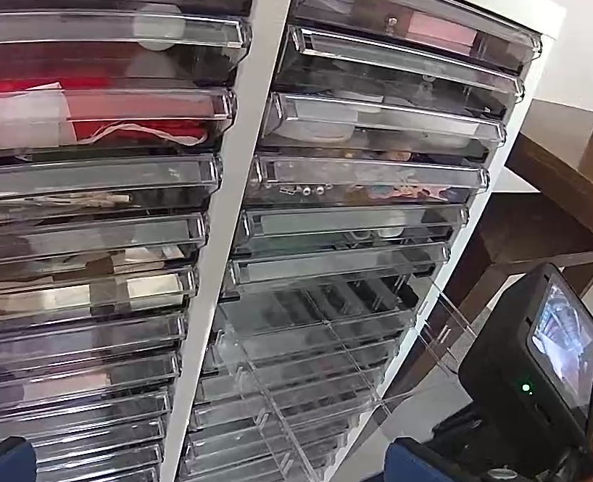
The camera sees the point at (88, 241) at a depth of 310 millimeters.
The camera sees the point at (172, 259) at a depth of 363 millimeters.
The camera sees the point at (317, 267) at a depth of 436 millimeters.
The camera sees the point at (217, 306) at a depth of 408 millimeters.
The camera sees the point at (226, 296) at a depth of 411 millimeters.
